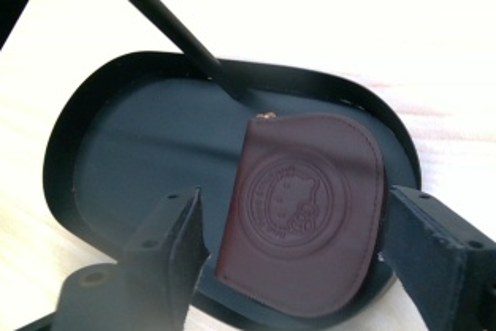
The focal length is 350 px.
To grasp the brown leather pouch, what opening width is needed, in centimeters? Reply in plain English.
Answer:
roughly 8.1cm
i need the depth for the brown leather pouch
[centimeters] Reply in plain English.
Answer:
18.1cm, roughly.
